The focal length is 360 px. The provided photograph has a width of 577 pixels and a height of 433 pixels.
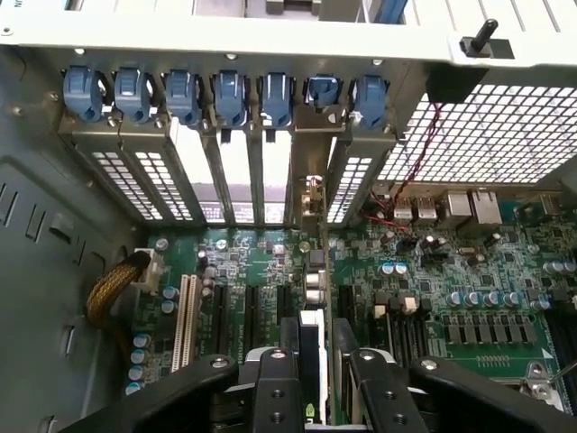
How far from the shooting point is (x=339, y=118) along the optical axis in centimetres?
15.9

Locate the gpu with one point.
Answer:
(312, 346)

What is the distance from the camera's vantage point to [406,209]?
251mm

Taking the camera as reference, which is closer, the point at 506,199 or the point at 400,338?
the point at 400,338

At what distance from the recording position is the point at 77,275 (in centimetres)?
17.5

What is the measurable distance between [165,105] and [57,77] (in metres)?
0.044

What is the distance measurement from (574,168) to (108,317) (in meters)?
0.284

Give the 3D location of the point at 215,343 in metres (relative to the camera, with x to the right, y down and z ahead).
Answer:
(-0.046, 0.077, 0.222)

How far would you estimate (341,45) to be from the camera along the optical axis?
4.87 inches

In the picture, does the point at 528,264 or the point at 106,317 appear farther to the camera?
the point at 528,264

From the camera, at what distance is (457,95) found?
14.4 centimetres

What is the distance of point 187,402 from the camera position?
3.45 inches

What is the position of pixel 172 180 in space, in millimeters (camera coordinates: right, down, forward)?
(-63, -21, 192)

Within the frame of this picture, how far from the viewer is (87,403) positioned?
0.185 meters

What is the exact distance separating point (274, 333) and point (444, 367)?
0.468 feet

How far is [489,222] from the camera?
23.6cm

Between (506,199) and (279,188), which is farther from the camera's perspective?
(506,199)

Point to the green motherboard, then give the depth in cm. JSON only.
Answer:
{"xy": [469, 297], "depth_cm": 23.6}

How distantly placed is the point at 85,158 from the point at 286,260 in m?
0.138
